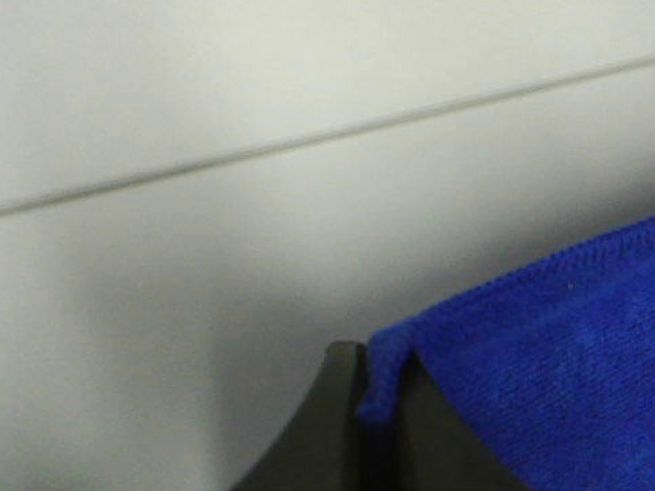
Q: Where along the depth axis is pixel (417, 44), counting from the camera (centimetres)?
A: Close to 25.4 cm.
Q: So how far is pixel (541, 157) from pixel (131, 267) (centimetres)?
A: Straight line: 15.5 cm.
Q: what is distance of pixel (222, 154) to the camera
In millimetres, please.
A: 220 mm from the camera.
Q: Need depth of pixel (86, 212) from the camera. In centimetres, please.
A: Approximately 20.4 cm.
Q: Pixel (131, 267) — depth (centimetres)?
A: That's 20.3 cm.
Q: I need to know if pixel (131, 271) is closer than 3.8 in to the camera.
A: Nope
